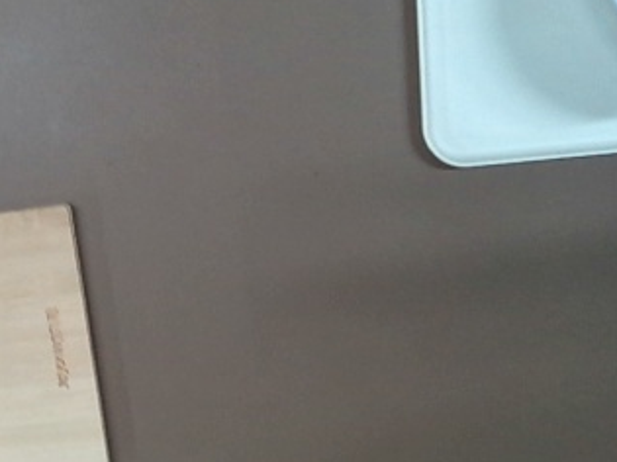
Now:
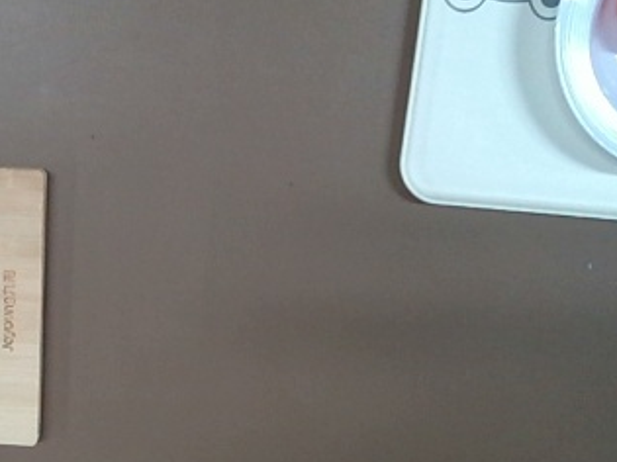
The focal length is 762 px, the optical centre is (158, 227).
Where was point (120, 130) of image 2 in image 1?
[135, 151]
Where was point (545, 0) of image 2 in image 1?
out of view
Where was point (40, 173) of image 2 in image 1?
[63, 208]
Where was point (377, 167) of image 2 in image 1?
[400, 140]
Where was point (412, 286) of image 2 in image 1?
[459, 254]
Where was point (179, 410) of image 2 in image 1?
[245, 419]
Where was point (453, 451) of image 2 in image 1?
[534, 415]
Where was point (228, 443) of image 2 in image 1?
[300, 444]
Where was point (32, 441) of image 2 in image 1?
out of view
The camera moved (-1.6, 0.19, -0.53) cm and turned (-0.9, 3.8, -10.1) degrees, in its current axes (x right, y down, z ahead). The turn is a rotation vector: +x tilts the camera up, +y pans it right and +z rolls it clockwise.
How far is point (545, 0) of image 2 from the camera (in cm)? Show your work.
In image 1: out of view, so can't triangulate
Depth ≈ 59.8 cm
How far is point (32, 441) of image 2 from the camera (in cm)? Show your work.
In image 1: out of view, so can't triangulate
Depth ≈ 65.6 cm
